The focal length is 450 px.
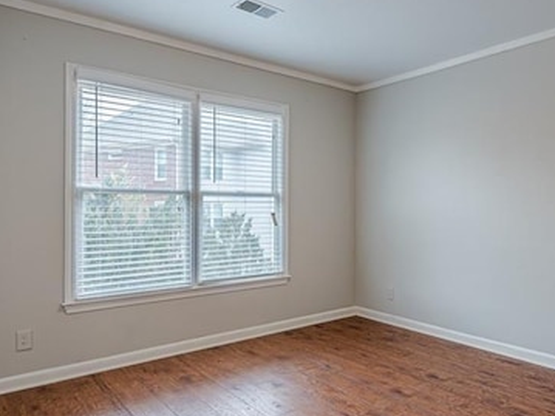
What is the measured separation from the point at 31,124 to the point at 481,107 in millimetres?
3518

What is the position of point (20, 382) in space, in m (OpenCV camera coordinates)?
(-1.69, 1.18, 3.39)

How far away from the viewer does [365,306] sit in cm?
504

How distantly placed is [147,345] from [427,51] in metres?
3.45

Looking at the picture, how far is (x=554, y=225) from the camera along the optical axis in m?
3.22

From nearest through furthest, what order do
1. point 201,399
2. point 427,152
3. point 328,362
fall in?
point 201,399 → point 328,362 → point 427,152

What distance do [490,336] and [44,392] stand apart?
3.41m

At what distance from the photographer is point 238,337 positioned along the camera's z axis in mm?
4312

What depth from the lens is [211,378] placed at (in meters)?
3.41

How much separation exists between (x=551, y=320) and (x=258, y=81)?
337cm

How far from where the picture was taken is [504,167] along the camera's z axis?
141 inches

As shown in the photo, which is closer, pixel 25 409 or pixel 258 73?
pixel 25 409

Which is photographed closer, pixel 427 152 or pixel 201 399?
pixel 201 399

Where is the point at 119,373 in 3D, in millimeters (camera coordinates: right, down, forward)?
(-1137, 1233, 3608)

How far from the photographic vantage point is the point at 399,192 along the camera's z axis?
4.62 metres

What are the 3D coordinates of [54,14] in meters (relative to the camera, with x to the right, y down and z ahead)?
(-1.53, -1.37, 3.51)

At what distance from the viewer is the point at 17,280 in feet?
11.2

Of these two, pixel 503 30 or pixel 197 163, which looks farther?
pixel 197 163

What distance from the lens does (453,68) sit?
4028mm

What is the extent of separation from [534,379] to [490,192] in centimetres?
156

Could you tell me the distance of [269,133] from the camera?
4.59 metres

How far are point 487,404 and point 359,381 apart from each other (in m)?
0.90

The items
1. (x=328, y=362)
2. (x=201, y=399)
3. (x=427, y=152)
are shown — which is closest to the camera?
(x=201, y=399)
